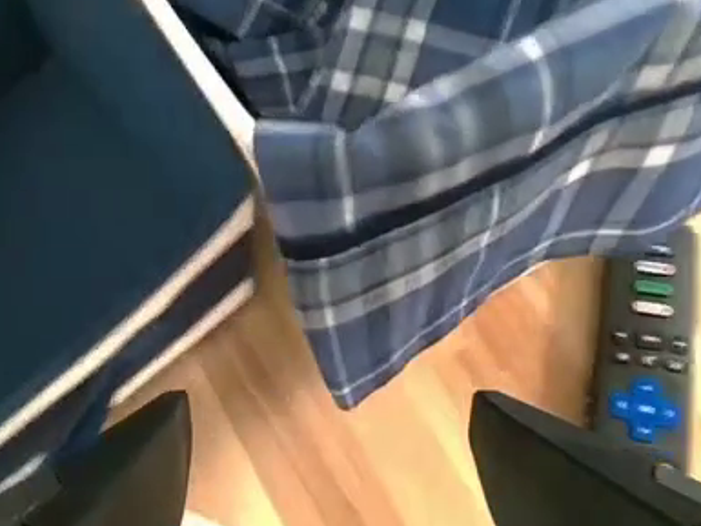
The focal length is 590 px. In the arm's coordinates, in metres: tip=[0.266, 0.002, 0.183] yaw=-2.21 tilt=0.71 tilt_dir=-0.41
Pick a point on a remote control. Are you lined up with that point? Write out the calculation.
Remote control: at (647, 341)
Where the gripper would land, going straight down: (374, 477)
Offset right in the picture: about 0.131 m
Offset up in the picture: about 0.060 m
Picture right, in the arm's axes = (cos(yaw), sin(yaw)) = (cos(-2.21), sin(-2.21)) = (-0.597, -0.803)
Picture up, in the arm's axes = (-sin(yaw), cos(yaw)) = (0.803, -0.597)
Move = offset right * picture right + offset up * picture up = 0.131 * (-0.597, -0.803) + 0.060 * (0.803, -0.597) = (-0.030, -0.141) m
Goal = tip + move = (0.266, 0.002) + (-0.030, -0.141) = (0.236, -0.139) m
Length of the move = sqrt((-0.030)^2 + (-0.141)^2) = 0.144 m
Lined up (within 0.02 m)? 0.144 >= 0.02, so no
